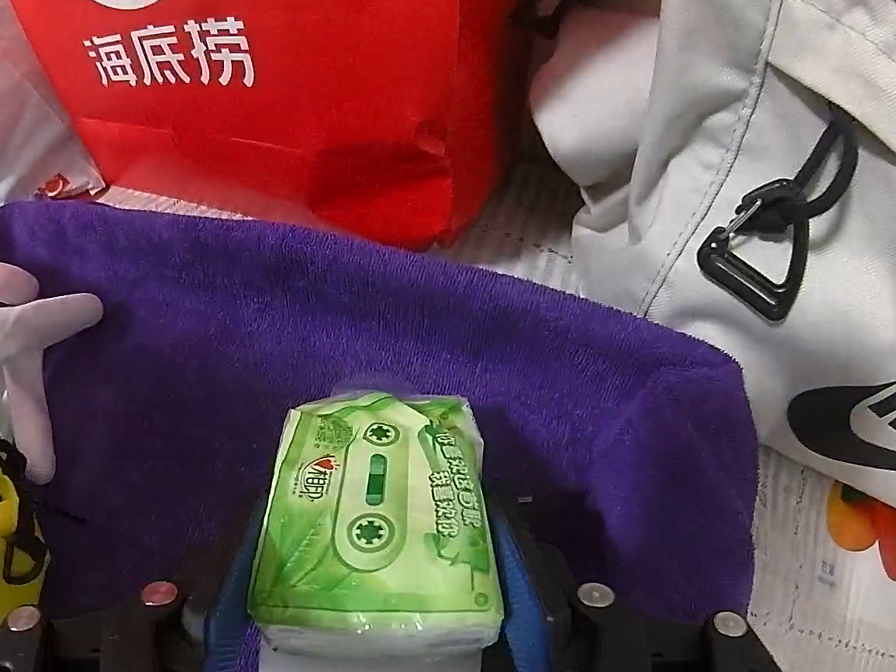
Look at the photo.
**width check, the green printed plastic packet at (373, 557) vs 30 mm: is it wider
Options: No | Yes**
Yes

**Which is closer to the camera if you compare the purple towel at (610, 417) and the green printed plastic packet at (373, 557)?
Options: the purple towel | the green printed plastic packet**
the green printed plastic packet

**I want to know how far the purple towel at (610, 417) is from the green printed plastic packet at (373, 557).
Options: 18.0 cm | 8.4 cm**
8.4 cm

